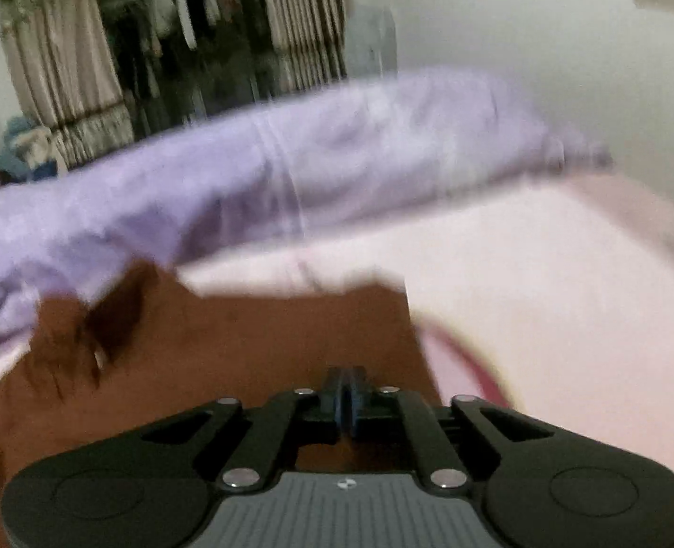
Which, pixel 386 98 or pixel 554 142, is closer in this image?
pixel 554 142

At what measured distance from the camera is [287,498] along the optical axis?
49 millimetres

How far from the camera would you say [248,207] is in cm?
40.4

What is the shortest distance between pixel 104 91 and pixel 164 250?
2.090 metres

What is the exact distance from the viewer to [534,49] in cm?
94.7

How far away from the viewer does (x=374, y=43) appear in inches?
73.93

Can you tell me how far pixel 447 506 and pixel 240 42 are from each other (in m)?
3.222

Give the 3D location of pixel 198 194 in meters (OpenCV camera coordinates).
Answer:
(-0.169, -0.098, 0.399)

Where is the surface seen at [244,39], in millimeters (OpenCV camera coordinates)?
(-790, -1980, 2424)

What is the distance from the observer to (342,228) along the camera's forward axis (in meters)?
0.394

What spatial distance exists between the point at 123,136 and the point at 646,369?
8.058 feet

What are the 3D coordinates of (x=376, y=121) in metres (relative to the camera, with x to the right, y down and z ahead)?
(0.063, -0.252, 0.543)

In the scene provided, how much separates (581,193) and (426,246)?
24.8cm

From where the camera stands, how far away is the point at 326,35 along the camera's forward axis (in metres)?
1.955

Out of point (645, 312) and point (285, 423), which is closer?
point (285, 423)

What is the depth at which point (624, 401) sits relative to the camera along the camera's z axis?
154 mm

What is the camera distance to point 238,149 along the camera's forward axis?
0.529 m

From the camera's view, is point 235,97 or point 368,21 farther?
point 235,97

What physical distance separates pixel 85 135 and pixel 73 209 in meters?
1.726

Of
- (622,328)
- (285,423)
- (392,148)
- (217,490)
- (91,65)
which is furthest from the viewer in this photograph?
(91,65)

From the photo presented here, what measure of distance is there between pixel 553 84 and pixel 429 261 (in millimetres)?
1143

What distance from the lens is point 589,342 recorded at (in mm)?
199

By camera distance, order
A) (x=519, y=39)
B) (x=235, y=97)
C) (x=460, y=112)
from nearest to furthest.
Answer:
(x=460, y=112)
(x=519, y=39)
(x=235, y=97)
